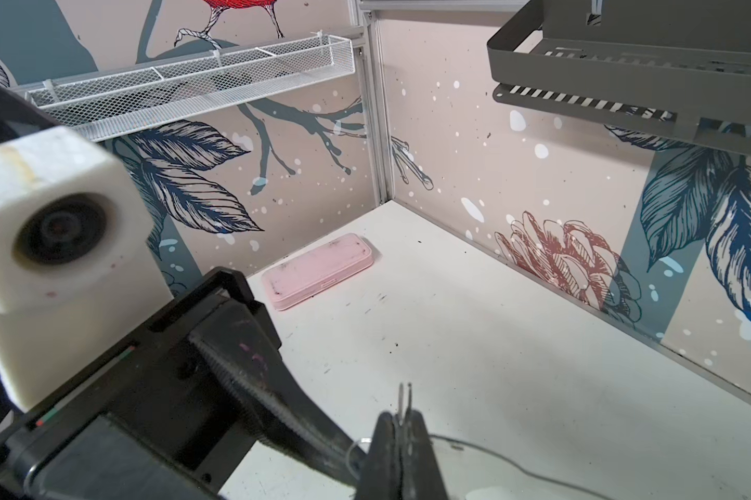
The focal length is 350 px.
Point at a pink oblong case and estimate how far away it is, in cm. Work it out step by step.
Position in the image: (320, 271)
Edges: (266, 294), (368, 243)
Span in the image = sqrt((368 - 266)^2 + (294 - 243)^2) = 114 px
Real span: about 20.7 cm
Distance = focal length * real span / span in the image = 350 * 20.7 / 114 = 63.6 cm
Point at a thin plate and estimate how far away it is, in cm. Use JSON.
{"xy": [471, 466], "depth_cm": 40.5}
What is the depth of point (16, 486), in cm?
10.0
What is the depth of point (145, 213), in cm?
10.5
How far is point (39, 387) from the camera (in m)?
0.113
